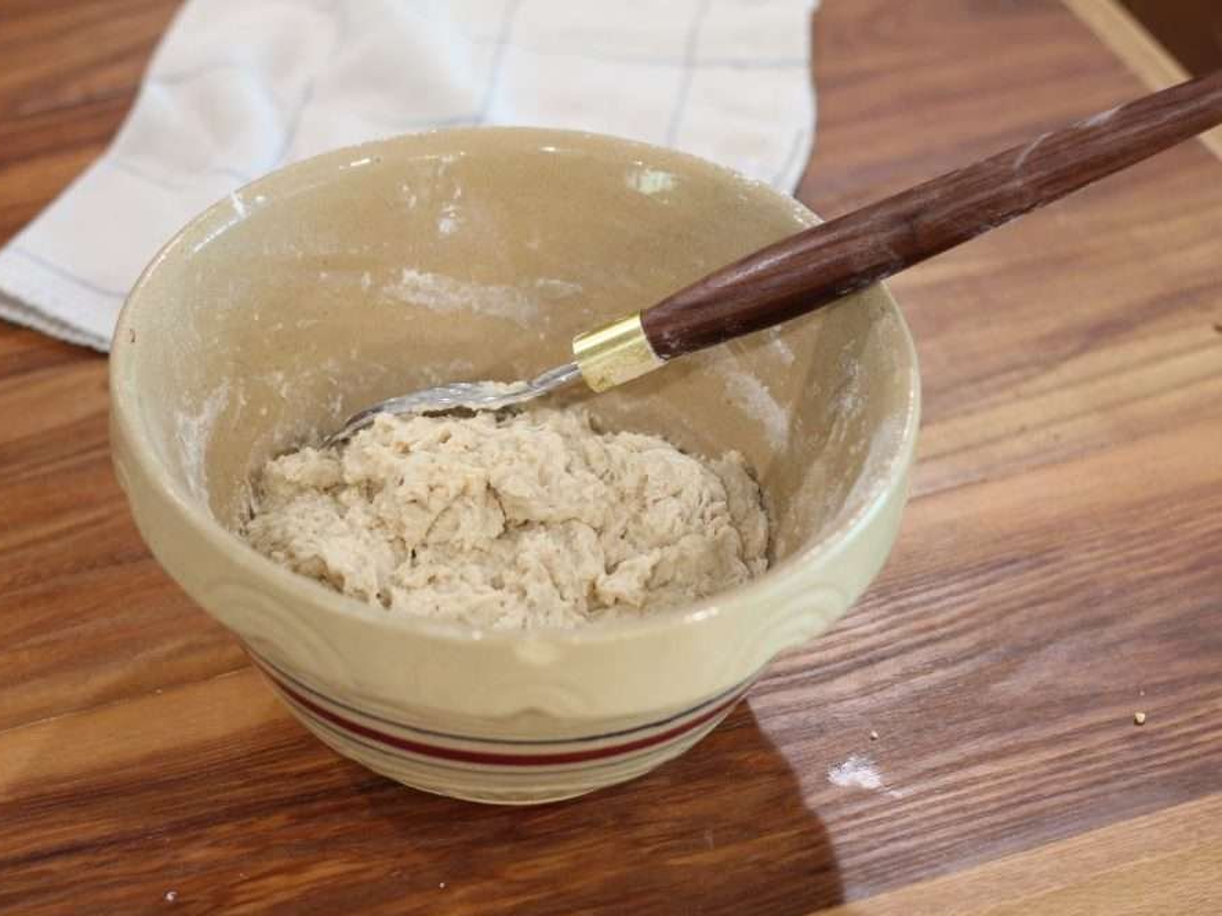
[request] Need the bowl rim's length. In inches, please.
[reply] 8.5
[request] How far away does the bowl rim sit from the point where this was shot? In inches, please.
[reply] 22.6
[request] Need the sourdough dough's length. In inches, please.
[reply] 6.3
